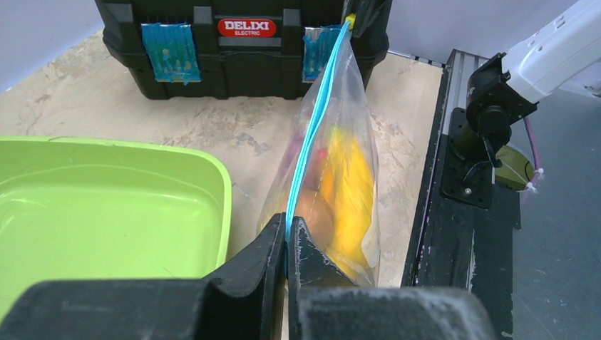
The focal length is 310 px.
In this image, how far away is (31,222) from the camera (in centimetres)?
39.0

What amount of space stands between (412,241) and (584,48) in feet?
0.91

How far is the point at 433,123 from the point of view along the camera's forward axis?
1.763 ft

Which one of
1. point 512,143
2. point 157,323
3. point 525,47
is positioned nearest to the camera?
point 157,323

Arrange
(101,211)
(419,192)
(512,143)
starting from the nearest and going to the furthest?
(101,211)
(419,192)
(512,143)

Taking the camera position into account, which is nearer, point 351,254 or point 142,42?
point 351,254

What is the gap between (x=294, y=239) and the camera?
0.11 meters

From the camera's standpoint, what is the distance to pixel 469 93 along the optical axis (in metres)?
0.41

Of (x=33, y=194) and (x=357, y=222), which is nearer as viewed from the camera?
(x=357, y=222)

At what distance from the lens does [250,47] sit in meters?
0.44

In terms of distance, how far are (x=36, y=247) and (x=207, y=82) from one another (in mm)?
319

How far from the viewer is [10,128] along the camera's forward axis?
0.48 metres

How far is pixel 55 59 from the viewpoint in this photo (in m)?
0.59

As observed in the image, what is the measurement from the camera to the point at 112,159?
1.280 feet

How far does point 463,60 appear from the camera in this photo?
2.137 ft

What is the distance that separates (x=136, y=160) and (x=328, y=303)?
0.41 meters

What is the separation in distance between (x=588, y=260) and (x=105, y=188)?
0.65 m

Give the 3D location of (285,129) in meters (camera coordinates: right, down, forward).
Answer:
(-0.024, -0.067, 0.511)

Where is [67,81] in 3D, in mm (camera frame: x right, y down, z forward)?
(-418, -159, 552)

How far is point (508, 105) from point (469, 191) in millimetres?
129

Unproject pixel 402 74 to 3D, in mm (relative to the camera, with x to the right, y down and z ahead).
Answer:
(206, -193, 617)

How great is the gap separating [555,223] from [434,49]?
1.432 feet
